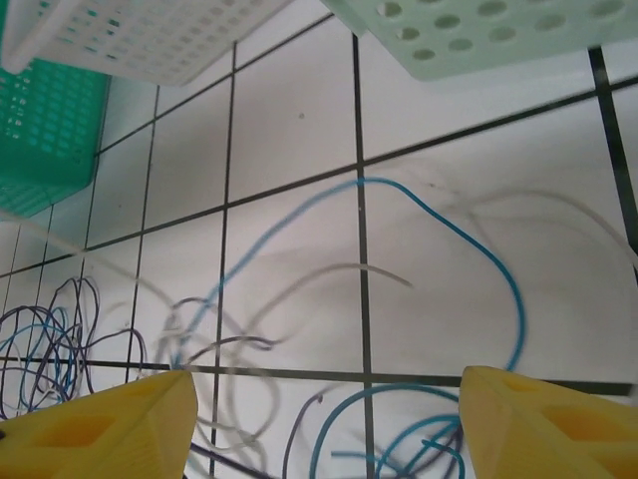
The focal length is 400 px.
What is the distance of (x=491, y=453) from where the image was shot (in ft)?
0.253

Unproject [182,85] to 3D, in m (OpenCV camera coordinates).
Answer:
(-0.107, -0.125, 0.310)

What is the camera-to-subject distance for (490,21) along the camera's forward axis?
5.22 inches

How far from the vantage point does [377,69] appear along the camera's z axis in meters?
0.200

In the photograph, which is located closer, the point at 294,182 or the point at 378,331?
the point at 378,331

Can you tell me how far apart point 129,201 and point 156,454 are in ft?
0.986

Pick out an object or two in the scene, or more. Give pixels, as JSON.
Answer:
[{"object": "thin looping cables", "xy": [491, 255]}]

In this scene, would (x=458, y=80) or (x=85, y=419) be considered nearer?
(x=85, y=419)

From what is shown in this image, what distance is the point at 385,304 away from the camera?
0.172m

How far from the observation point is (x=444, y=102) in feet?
0.570

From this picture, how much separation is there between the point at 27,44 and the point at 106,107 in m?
0.195

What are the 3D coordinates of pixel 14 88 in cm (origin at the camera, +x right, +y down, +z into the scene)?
(-25.2, -12.9, 32.3)

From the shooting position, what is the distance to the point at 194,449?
0.225 metres

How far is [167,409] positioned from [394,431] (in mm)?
109

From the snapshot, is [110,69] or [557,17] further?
[110,69]

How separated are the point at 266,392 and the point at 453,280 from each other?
0.111 meters

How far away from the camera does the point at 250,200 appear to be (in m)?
0.239

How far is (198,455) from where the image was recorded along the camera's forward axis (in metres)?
0.223
